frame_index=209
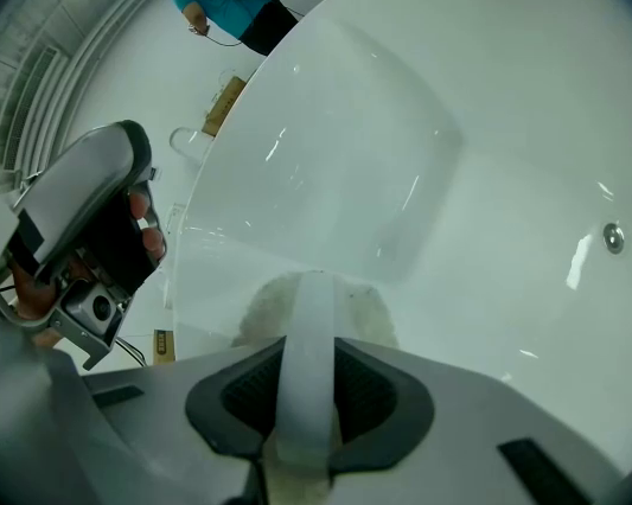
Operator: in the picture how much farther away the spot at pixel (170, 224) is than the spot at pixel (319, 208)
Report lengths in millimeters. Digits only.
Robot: 1281
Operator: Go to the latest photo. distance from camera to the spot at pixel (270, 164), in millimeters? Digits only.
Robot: 328
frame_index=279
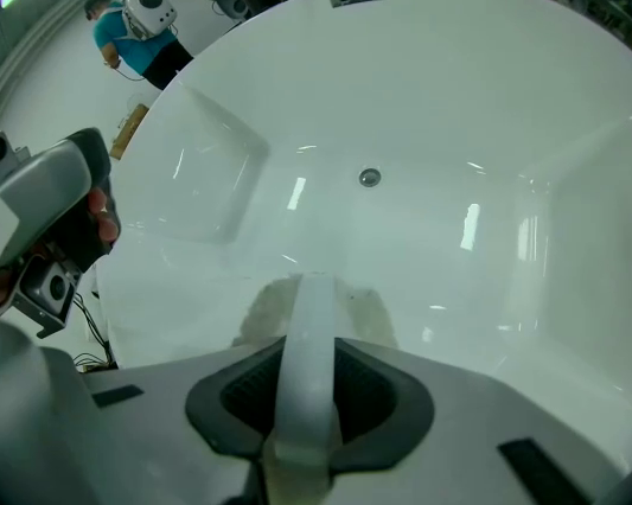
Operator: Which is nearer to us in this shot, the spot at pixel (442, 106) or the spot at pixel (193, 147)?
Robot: spot at pixel (442, 106)
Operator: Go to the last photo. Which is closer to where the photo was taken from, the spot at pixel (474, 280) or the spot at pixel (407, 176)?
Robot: spot at pixel (474, 280)
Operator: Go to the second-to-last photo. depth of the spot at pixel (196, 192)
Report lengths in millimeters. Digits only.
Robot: 299
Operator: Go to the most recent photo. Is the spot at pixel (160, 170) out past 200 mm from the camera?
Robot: Yes.
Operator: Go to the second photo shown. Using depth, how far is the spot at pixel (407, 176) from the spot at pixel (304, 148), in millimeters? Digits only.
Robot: 374
